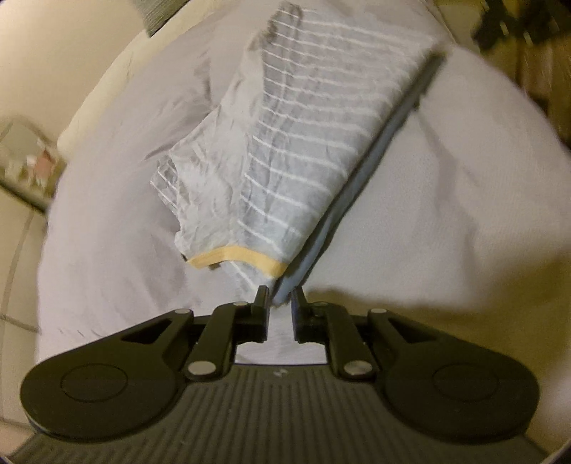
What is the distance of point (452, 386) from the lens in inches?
1.89

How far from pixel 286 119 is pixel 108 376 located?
25.5cm

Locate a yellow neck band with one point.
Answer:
(235, 258)

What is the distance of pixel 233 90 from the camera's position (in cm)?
31.4

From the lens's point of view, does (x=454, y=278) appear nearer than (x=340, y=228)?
Yes

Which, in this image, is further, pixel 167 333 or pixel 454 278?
pixel 454 278

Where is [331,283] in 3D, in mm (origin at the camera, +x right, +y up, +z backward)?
(32, -32, -188)

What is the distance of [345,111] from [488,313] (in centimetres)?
18.6

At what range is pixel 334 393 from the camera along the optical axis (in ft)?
0.176

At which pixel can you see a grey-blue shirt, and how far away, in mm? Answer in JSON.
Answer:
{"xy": [303, 125], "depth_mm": 228}

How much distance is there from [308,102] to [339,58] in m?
0.073

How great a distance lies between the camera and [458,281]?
0.135 m

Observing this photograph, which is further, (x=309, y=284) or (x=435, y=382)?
(x=309, y=284)

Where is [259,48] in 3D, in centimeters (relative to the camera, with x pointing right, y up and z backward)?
(-3.5, 24.4, -28.0)

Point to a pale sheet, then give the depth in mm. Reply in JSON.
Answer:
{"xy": [445, 178], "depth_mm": 159}

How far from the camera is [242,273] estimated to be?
8.39 inches

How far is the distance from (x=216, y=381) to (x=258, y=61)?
0.342m

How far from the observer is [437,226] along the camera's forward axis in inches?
5.99

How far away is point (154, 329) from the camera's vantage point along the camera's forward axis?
8.1cm

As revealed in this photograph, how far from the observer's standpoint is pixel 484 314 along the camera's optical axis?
121 millimetres
